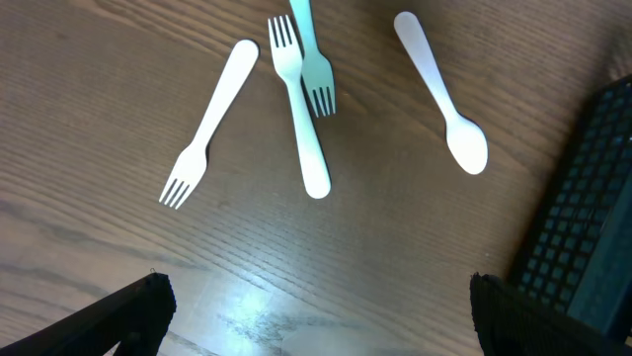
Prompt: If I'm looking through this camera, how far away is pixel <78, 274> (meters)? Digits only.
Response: 0.283

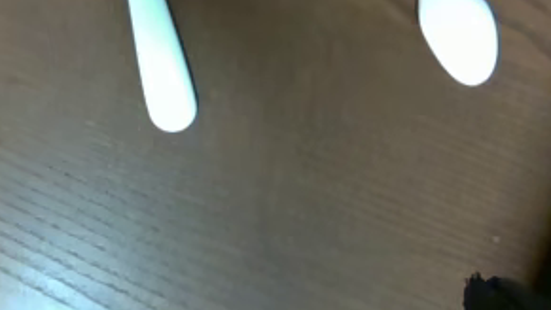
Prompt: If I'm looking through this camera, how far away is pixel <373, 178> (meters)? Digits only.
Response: 0.304

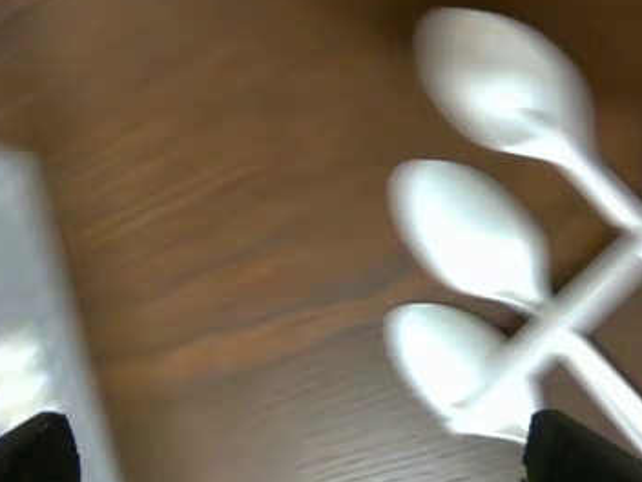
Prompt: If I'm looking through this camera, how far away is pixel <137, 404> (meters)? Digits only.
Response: 0.270

